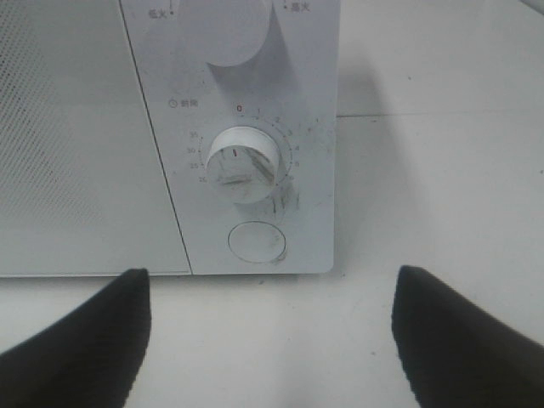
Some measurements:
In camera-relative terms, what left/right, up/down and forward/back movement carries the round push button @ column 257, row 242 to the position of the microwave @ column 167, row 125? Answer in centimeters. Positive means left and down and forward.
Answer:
(4.5, -6.5, -4.6)
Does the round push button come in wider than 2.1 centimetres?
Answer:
yes
